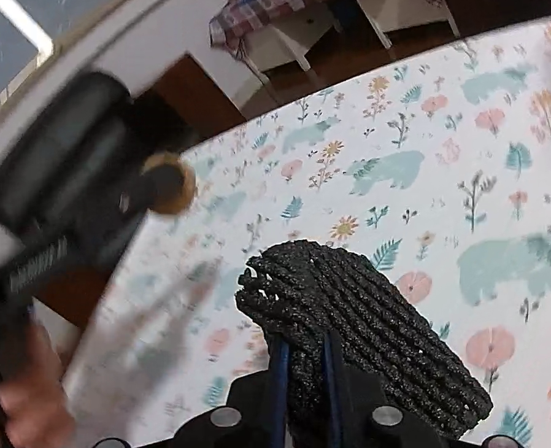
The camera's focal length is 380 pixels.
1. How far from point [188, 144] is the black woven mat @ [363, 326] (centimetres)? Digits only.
114.7
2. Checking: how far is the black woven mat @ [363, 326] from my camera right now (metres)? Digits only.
0.120
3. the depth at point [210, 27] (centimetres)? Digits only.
195.6
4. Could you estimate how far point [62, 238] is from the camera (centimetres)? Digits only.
13.2
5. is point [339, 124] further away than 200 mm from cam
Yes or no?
Yes.
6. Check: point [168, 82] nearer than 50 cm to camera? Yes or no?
No.
